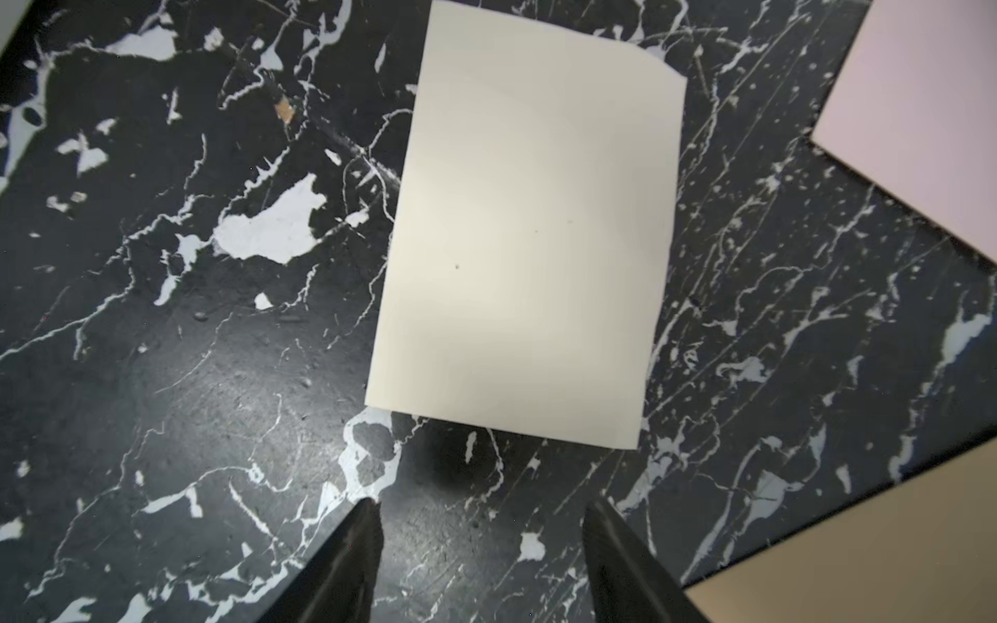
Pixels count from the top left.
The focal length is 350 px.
From fingertips to the pink envelope @ column 891, row 133, what's the distance?
8.7 inches
Please report the distance between the lens and the white envelope @ column 524, row 282.
5.3 inches
What's the horizontal offset of the white envelope @ column 524, row 282 from the tool tip in this view?
0.6 inches right
